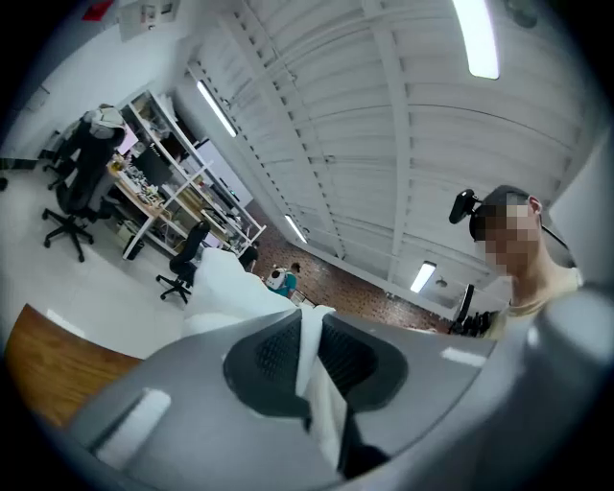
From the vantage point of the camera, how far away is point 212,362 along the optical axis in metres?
0.05
